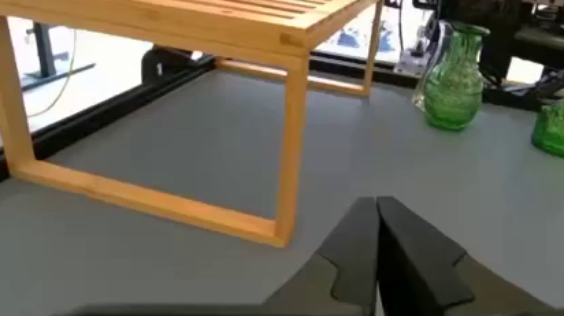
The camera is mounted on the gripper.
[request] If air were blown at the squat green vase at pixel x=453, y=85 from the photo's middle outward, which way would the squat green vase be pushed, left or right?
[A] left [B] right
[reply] B
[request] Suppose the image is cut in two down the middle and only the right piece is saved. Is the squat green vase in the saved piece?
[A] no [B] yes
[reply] B
